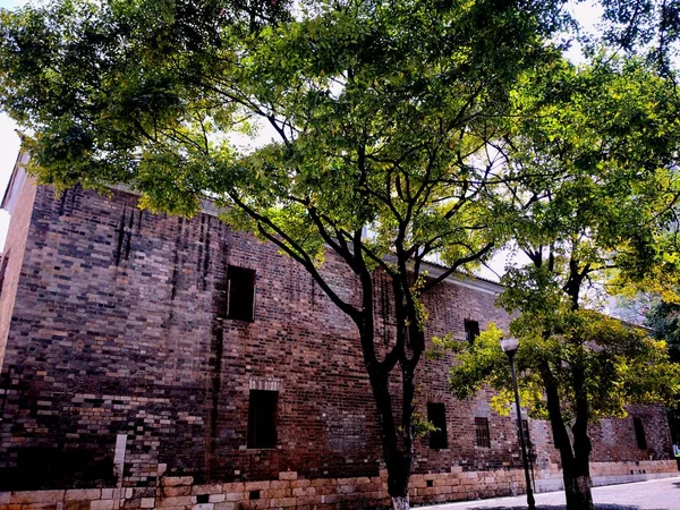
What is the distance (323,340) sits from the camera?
13141mm

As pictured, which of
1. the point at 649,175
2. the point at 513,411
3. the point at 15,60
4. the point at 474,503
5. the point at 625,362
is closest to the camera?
the point at 15,60

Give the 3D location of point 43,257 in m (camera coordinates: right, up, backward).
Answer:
(-5.77, -0.06, -9.58)

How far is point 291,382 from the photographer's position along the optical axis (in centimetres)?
1212

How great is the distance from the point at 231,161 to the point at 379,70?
118 inches

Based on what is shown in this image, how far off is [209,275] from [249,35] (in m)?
5.93

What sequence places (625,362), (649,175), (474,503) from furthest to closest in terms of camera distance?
1. (474,503)
2. (625,362)
3. (649,175)

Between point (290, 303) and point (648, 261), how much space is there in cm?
801

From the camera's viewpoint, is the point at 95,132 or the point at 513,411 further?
the point at 513,411

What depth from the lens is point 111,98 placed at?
7066 mm

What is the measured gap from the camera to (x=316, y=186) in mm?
7363

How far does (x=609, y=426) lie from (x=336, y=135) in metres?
20.2

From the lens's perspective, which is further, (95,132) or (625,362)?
(625,362)

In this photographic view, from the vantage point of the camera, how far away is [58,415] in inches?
352

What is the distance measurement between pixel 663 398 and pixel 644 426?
1420 cm

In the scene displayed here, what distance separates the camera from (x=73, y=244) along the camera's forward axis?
9977 mm

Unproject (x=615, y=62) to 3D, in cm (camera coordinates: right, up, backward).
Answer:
(535, 372, -955)

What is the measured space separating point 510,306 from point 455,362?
6253 mm

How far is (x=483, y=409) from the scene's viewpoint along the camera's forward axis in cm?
1641

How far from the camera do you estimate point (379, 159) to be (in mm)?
7828

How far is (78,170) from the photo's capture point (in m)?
7.52

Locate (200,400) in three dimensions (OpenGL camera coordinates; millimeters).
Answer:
(-3003, -3124, -10562)
